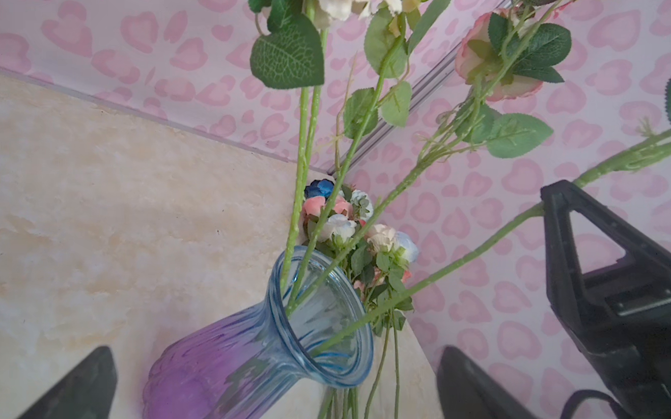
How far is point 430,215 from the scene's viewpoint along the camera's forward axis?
0.888m

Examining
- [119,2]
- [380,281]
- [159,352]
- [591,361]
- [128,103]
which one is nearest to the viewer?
[591,361]

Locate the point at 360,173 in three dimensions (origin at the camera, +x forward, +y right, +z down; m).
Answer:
(1.009, 0.063, -0.100)

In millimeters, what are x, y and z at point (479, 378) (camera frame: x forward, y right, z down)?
(89, 31, 35)

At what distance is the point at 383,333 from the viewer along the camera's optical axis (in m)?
0.734

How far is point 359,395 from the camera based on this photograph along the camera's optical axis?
22.79 inches

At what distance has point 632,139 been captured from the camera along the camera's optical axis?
0.699 metres

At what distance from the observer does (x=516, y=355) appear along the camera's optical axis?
776 mm

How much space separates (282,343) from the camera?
0.769ft

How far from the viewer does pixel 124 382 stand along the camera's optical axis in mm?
327

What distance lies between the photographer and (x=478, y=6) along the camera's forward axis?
2.563ft

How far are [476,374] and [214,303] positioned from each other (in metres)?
0.425

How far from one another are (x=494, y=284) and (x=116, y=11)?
2.775 ft

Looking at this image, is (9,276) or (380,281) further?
(380,281)

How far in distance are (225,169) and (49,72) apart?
321 millimetres

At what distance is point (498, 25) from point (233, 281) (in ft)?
1.407

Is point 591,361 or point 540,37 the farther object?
point 540,37

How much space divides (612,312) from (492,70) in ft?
0.629

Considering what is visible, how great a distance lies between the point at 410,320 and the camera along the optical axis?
89.3 centimetres

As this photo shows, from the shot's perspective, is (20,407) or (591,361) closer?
(591,361)

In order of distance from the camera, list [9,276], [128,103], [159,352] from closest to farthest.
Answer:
[9,276] < [159,352] < [128,103]

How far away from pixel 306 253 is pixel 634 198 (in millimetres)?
676

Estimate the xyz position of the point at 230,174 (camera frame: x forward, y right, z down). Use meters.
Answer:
(0.638, -0.207, -0.064)
